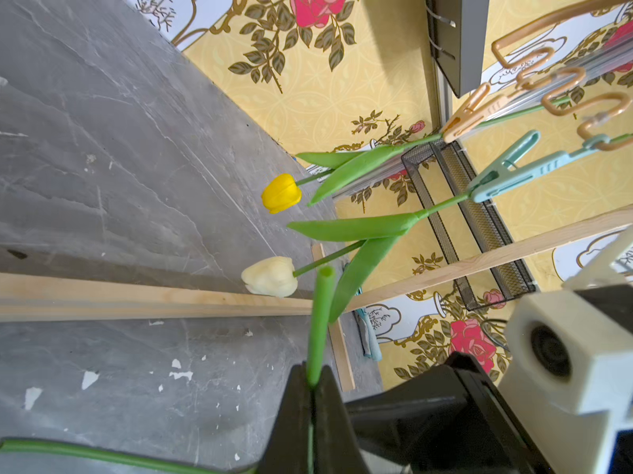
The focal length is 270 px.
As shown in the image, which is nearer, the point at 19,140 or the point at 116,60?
the point at 19,140

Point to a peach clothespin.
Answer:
(467, 112)

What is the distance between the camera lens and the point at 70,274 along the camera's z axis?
0.612ft

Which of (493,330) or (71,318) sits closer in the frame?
(71,318)

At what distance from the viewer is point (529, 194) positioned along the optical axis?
716mm

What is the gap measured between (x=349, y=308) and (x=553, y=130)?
714mm

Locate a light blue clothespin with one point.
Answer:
[508, 172]

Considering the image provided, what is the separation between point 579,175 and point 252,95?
0.808 metres

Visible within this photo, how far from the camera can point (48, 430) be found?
154 millimetres

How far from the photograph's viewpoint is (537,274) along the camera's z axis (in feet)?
2.209

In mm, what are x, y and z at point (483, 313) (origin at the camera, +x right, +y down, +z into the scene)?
(427, 183, 703)

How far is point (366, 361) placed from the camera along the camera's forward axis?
0.656m

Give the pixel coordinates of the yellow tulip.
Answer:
(281, 192)

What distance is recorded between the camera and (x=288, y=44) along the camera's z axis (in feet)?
1.559

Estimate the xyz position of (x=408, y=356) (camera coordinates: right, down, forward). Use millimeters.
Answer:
(254, 310, 756)

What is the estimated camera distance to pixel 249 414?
288 millimetres

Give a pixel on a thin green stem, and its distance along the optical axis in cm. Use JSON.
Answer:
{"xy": [319, 324], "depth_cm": 7.4}

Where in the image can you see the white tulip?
(269, 277)

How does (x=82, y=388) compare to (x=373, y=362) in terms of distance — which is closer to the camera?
(x=82, y=388)

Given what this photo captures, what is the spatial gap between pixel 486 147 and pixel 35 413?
38.23 inches

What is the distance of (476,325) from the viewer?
705 millimetres

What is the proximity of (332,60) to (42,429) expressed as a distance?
60.7 centimetres
